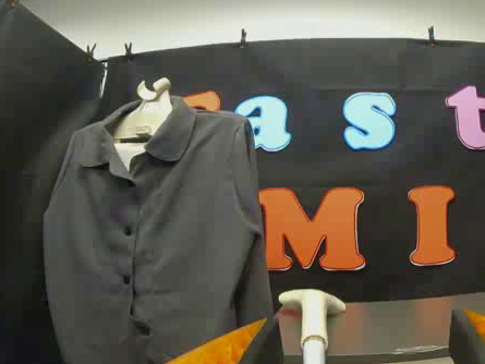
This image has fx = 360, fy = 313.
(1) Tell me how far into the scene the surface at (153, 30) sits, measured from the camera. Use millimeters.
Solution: Maybe 2384 millimeters.
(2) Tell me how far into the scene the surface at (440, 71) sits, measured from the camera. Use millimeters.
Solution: Maybe 1262 millimeters.
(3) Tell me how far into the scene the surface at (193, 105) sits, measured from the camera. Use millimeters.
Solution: Maybe 1494 millimeters.
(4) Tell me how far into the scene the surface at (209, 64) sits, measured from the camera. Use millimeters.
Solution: Maybe 1545 millimeters.
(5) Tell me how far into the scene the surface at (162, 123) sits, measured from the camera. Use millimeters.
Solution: Maybe 680 millimeters.
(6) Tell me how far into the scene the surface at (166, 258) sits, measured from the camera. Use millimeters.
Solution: Maybe 625 millimeters.
